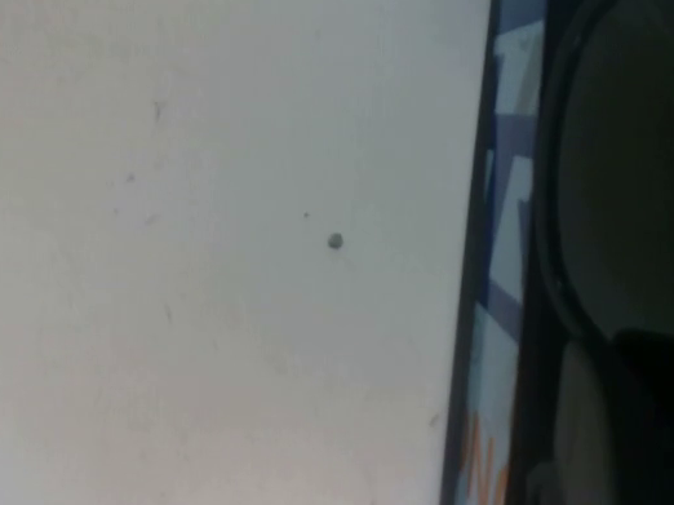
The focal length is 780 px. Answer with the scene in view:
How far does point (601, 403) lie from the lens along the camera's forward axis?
0.090 m

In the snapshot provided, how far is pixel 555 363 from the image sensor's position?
0.144m

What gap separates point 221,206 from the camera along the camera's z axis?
181 mm

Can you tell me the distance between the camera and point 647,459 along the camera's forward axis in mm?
76

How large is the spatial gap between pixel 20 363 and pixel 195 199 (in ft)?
0.184

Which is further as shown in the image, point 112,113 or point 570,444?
point 112,113

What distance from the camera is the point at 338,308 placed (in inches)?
7.27

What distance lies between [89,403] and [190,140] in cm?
6.6

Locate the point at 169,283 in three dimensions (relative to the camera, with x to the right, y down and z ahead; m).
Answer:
(-0.039, 0.007, 0.183)

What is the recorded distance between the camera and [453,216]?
0.183 metres

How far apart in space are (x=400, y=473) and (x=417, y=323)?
0.123 feet

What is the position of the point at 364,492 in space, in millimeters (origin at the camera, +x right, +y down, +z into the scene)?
(7, 59, 191)

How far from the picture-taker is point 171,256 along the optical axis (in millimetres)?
182

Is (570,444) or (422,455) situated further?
(422,455)

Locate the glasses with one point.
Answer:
(643, 190)

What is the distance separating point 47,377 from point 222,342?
4.1cm

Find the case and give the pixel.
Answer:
(497, 320)

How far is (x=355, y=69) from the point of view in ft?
0.582
